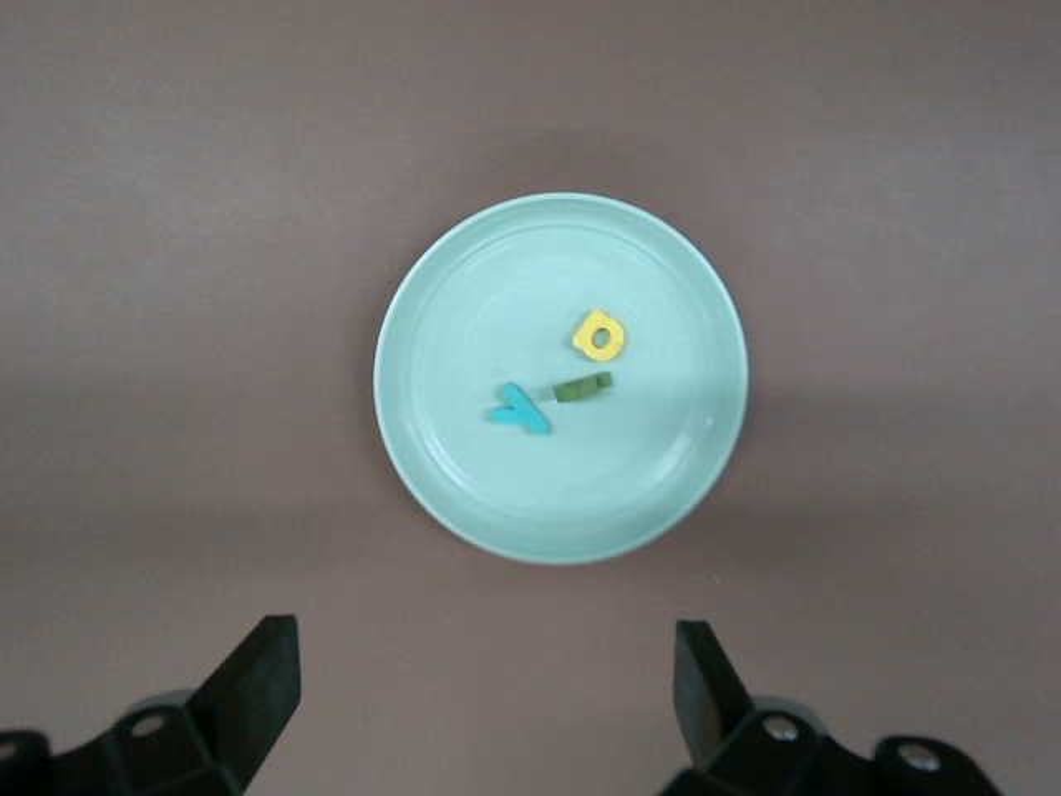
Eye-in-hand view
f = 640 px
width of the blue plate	7.8 in
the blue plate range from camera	13.7 in
